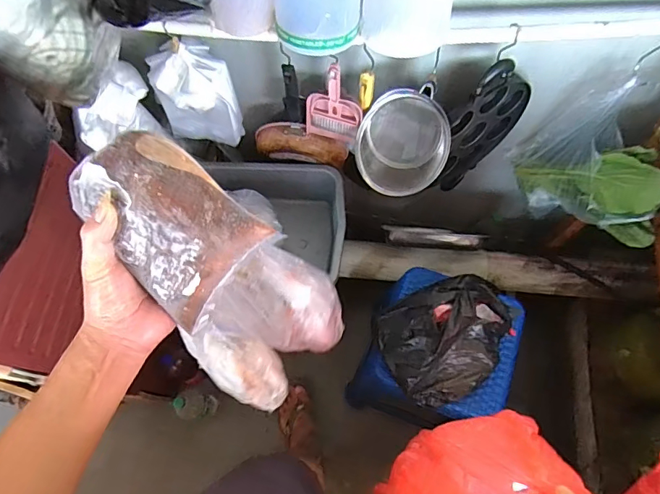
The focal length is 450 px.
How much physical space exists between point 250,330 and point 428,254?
85.0cm

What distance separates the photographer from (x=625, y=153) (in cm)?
93.5

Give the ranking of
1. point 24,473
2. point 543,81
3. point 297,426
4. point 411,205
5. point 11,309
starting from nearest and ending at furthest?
point 24,473 → point 11,309 → point 543,81 → point 297,426 → point 411,205

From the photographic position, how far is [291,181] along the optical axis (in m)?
1.127

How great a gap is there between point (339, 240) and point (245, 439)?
83.8 cm

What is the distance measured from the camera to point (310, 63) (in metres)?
0.987

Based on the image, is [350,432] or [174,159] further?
[350,432]

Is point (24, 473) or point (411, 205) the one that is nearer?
point (24, 473)

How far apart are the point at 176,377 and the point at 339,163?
76.4 centimetres

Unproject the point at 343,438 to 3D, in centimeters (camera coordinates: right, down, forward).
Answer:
(4.1, 60.3, 141.8)

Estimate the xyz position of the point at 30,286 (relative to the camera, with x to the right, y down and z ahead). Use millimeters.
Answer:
(-495, 66, 733)

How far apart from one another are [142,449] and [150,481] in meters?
0.100

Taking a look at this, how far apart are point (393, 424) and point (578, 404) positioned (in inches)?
22.99

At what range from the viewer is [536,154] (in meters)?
1.126

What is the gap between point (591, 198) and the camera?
3.205 feet

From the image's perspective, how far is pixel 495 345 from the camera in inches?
37.28

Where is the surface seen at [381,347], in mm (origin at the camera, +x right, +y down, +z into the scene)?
(107, 212, 957)

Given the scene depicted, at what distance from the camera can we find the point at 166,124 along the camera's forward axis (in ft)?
3.406

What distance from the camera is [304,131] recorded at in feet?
3.348

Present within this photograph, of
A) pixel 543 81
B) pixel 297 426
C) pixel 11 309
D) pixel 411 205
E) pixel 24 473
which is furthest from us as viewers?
pixel 411 205

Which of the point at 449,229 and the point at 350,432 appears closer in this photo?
the point at 350,432

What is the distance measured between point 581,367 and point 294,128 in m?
1.145

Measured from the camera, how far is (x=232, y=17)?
748 mm
